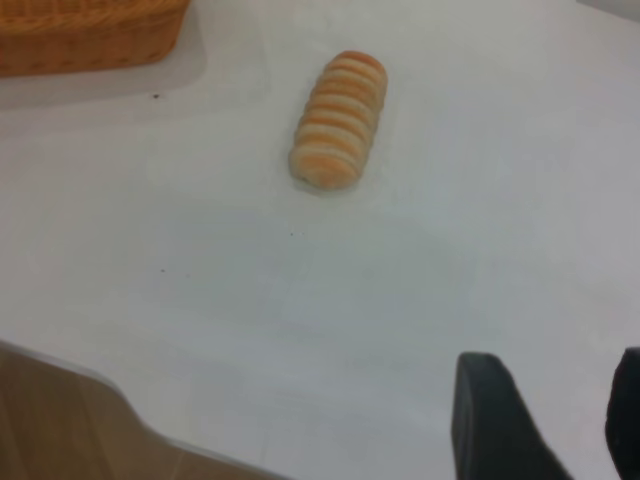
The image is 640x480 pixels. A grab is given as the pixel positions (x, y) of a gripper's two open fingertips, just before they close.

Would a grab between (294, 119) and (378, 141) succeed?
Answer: Yes

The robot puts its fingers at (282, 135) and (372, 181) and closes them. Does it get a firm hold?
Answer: Yes

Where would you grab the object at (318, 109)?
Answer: [[293, 110], [384, 140]]

